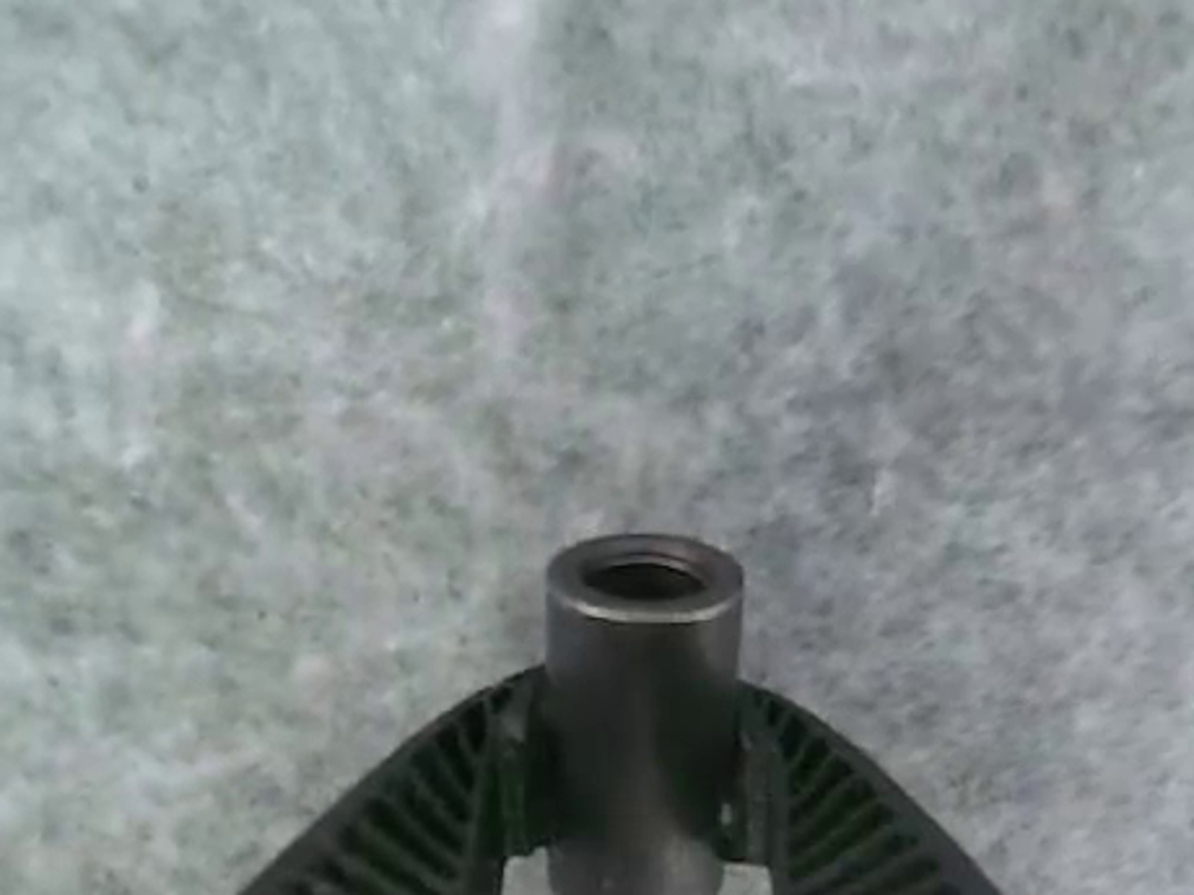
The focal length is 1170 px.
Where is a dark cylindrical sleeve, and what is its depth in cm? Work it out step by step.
Pixel: (642, 665)
Endpoints: (552, 727), (739, 733)
Apparent size = sqrt((739 - 552)**2 + (733 - 727)**2) = 187 px
Physical size ~ 1.8 cm
Depth = focal length * physical size / apparent size = 1170 * 1.8 / 187 = 11.3 cm
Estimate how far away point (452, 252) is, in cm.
12.4
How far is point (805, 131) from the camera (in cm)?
12.6
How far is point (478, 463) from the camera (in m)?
0.126
